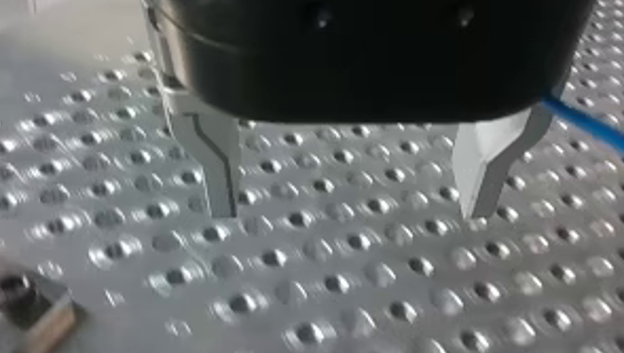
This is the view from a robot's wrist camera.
<question>Need to know the nearer one: the spot at (49,191) or the spot at (591,138).</question>
<answer>spot at (49,191)</answer>
<question>Which is nearer in depth, the spot at (134,28) or the spot at (75,261)?</question>
<answer>spot at (75,261)</answer>
<question>which of the spot at (356,267) and the spot at (163,136) does the camera see from farther away</question>
<answer>spot at (163,136)</answer>
